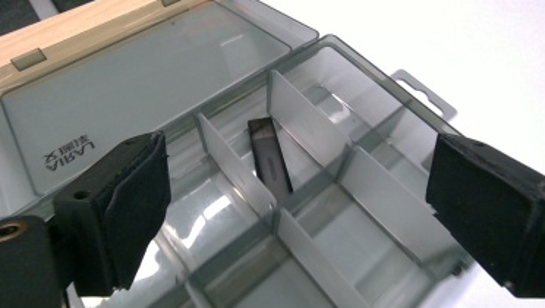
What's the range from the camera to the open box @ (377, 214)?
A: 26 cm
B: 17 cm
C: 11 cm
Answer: B
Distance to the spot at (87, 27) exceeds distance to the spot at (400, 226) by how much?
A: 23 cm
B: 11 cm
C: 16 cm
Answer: B
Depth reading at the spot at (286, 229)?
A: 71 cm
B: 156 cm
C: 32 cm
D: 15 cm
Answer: D
